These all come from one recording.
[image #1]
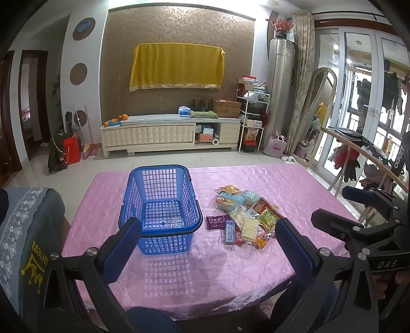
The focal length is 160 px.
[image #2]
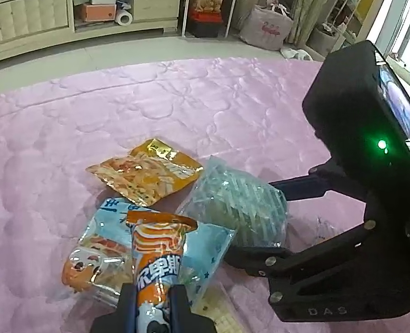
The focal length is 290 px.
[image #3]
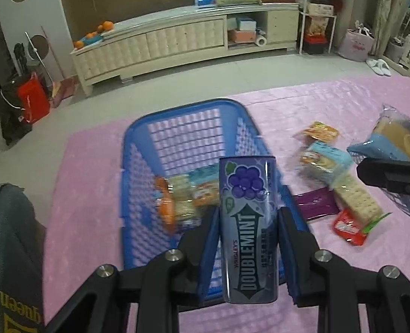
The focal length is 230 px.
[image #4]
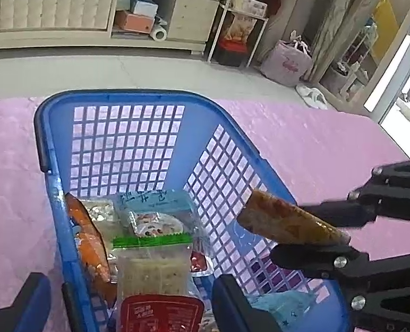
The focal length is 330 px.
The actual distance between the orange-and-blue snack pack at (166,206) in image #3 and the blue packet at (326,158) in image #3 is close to 0.9 feet.
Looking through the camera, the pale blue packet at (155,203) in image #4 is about 1.0 feet away.
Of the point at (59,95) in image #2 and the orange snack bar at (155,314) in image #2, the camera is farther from the point at (59,95) in image #2.
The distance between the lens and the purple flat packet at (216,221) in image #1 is 1.5 feet.
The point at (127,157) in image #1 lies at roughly 5.5 feet from the camera.
